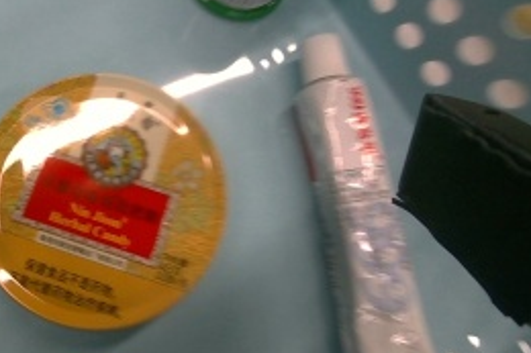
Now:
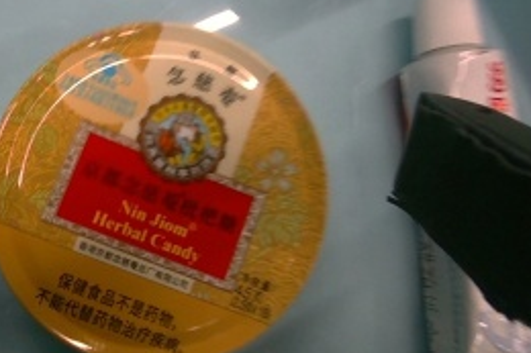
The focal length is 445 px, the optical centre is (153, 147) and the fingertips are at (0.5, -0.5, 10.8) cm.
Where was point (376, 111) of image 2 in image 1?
[281, 131]
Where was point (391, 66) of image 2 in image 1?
[288, 97]
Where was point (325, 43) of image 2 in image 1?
[237, 83]
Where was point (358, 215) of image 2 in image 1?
[275, 214]
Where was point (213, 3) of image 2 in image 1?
[147, 58]
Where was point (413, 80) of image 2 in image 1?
[302, 104]
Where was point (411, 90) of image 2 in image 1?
[301, 113]
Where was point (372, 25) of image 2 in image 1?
[273, 67]
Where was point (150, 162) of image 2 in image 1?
[91, 174]
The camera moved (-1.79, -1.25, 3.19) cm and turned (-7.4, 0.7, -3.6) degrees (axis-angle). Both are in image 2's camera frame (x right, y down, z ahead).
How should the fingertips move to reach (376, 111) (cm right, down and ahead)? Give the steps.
Same point in image 1: (281, 131)
Lens distortion: small
With the camera's turn undone = (281, 131) rotated by (7.4, -0.7, 3.6) degrees = (279, 81)
Disparity in x = 279 - 376 = -97 px
Pixels from centre = 279 - 153 = 126 px
Depth = (focal length × move right - pixels from centre × move ahead) / disparity = (445 × (-1.79) - 126 × 3.19) / (-97) = (-796.55 - 401.94) / (-97) = -1198.49 / (-97) = 12.4 cm
Right of the camera = (x - centre x) × depth / focal length = (376 - 153) × 12.4 / 445 = 6.2 cm
Down from the camera = (y - centre y) × depth / focal length = (111 - 147) × 12.4 / 445 = -1.0 cm
From the fingertips = (right, down, depth) - fingertips = (6.2, -1.0, 12.4) - (0.5, -0.5, 10.8) = (5.7, -0.5, 1.6) cm
If I closed now, would that point be between the fingertips? no
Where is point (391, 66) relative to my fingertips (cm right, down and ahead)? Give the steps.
Same point in image 1: (288, 97)
Lens distortion: small
With the camera's turn undone = (288, 97) rotated by (7.4, -0.7, 3.6) degrees = (290, 47)
Disparity in x = 290 - 391 = -101 px
Pixels from centre = 290 - 153 = 137 px
Depth = (focal length × move right - pixels from centre × move ahead) / disparity = (445 × (-1.79) - 137 × 3.19) / (-101) = (-796.55 - 437.03) / (-101) = -1233.58 / (-101) = 12.2 cm
Right of the camera = (x - centre x) × depth / focal length = (391 - 153) × 12.2 / 445 = 6.5 cm
Down from the camera = (y - centre y) × depth / focal length = (66 - 147) × 12.2 / 445 = -2.2 cm
From the fingertips = (right, down, depth) - fingertips = (6.5, -2.2, 12.2) - (0.5, -0.5, 10.8) = (6.0, -1.7, 1.4) cm
If I closed now, would that point be between the fingertips? no
